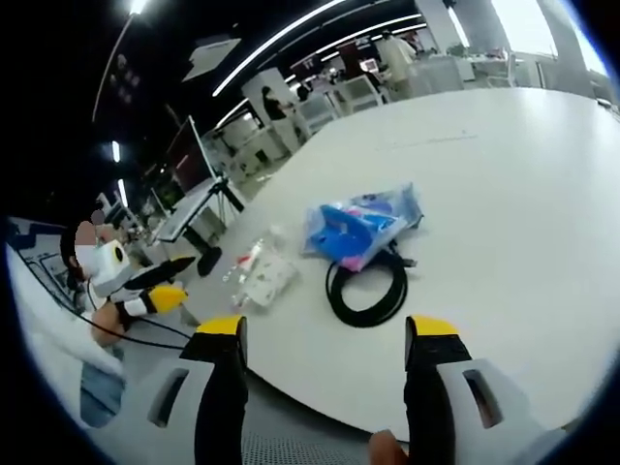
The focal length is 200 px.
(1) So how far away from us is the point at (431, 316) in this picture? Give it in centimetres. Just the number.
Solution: 18.2
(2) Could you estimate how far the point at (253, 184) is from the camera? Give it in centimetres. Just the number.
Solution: 379.5
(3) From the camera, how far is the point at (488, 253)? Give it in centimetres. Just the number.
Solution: 18.9
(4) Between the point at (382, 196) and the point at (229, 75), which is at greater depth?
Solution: point at (229, 75)
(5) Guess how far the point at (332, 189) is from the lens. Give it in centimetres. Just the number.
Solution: 48.8
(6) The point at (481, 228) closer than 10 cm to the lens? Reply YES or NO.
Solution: NO
